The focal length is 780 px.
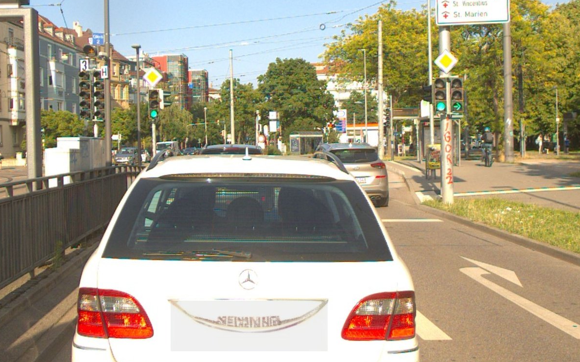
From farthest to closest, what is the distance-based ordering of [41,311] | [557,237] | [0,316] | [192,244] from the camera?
[557,237]
[41,311]
[0,316]
[192,244]

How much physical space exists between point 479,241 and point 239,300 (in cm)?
1053

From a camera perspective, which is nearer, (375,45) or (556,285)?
(556,285)

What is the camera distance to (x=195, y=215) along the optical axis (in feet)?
11.9

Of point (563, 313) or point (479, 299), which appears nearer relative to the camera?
point (563, 313)

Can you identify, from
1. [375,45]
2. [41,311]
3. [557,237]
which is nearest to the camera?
[41,311]

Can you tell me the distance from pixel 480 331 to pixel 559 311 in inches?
55.6

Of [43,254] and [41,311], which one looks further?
[43,254]

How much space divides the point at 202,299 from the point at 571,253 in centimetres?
896

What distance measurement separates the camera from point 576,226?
44.9ft

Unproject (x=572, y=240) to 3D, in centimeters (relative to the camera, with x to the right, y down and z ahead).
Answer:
(428, 85, 1221)

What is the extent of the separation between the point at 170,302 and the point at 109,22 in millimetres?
10959

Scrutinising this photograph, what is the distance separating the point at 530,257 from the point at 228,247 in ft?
29.1

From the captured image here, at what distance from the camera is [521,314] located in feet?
25.1

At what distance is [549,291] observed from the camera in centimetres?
885

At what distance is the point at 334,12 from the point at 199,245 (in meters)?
27.4

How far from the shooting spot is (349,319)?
3507mm

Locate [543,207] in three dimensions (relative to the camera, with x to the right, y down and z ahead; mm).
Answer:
(5322, 534, 16866)

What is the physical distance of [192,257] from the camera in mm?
3514

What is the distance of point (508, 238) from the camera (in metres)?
13.7

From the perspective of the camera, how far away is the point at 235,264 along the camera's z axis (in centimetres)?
350

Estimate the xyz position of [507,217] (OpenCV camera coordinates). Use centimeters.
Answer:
(424, 67, 1564)

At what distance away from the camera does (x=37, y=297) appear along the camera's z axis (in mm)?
7070
